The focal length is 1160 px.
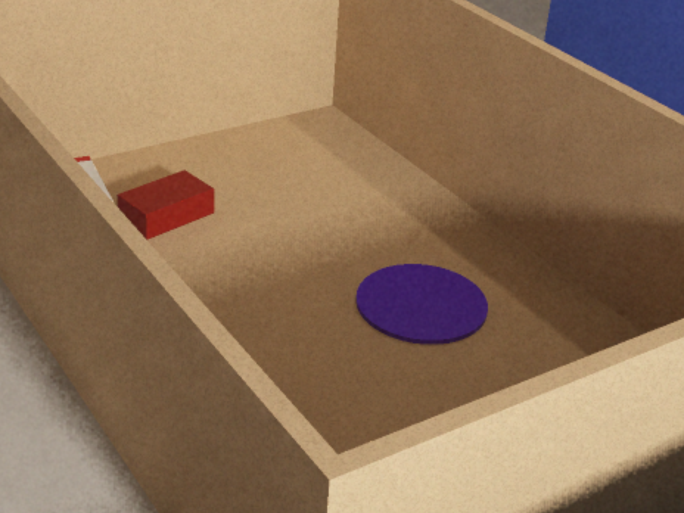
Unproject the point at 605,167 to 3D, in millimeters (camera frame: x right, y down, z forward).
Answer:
(193, -65, 858)

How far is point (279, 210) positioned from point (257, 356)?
20.1 cm

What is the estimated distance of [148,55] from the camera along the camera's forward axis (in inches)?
40.03

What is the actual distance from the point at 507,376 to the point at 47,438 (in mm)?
313

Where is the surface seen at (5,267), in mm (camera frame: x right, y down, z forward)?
(-251, 8, 861)

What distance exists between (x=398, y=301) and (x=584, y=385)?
1.090ft

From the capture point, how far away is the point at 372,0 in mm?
1056

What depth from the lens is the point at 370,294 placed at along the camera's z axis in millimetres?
881

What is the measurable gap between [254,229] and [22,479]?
0.32m

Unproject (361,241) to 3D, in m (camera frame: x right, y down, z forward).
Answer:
(0.016, -0.013, 0.951)

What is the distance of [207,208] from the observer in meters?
0.96

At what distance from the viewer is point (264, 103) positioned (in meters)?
1.11

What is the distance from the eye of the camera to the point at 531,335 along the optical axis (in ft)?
2.81

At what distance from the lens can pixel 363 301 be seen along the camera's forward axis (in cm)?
87.2

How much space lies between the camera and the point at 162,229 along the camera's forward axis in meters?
0.94

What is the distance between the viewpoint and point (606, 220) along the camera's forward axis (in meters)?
0.87

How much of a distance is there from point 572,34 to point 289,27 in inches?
20.23
